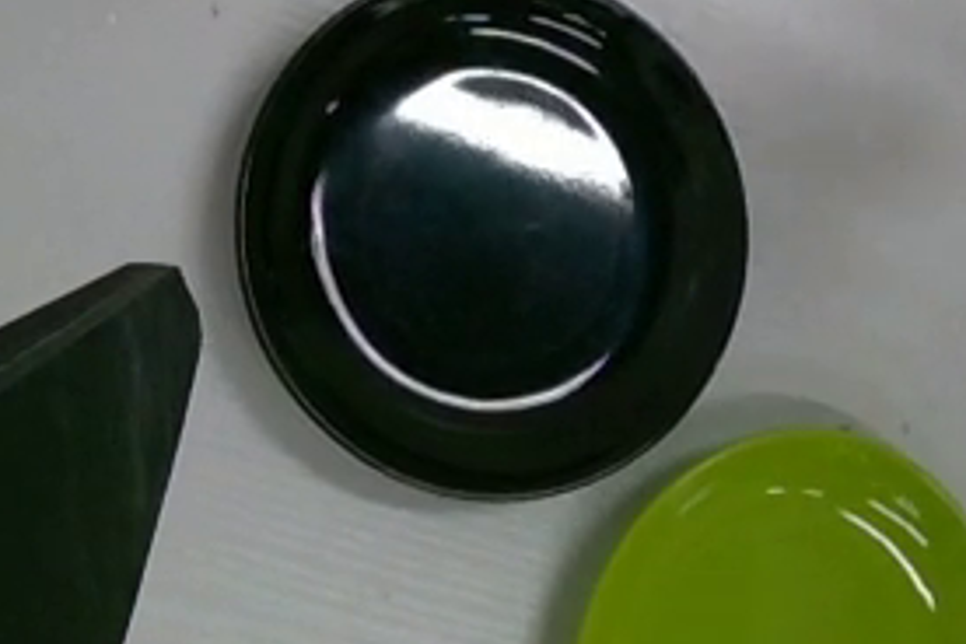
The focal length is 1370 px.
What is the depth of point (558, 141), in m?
0.41
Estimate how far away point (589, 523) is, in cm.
39.5
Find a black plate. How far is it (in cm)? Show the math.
Location: (488, 194)
Edges: (239, 231), (747, 231)
Apparent span = 747 - 239 = 508 px
True span ≈ 14.9 cm
Depth = focal length × true span / apparent span = 1370 × 14.9 / 508 = 40.2 cm
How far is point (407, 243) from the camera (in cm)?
38.0
